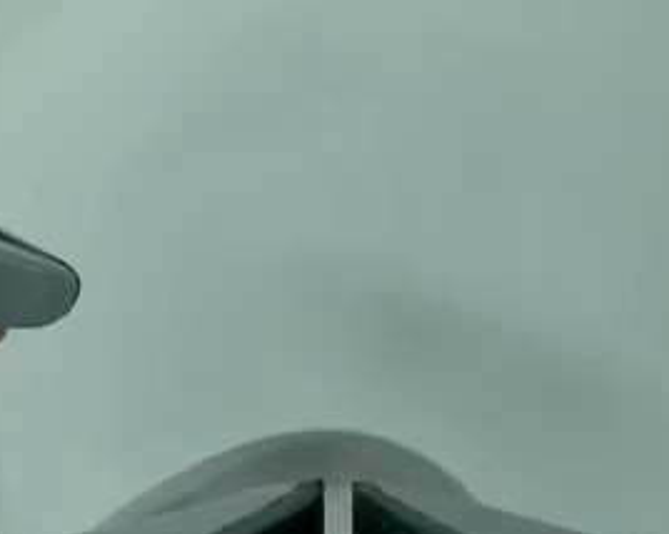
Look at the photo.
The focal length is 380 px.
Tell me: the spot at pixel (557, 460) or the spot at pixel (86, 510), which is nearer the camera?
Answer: The spot at pixel (557, 460)
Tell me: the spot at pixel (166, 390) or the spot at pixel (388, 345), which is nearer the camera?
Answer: The spot at pixel (388, 345)
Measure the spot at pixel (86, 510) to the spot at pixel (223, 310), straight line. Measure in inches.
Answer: 12.8 in
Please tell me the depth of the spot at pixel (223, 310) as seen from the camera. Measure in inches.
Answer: 15.0 in
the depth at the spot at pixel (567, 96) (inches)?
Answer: 13.3 in
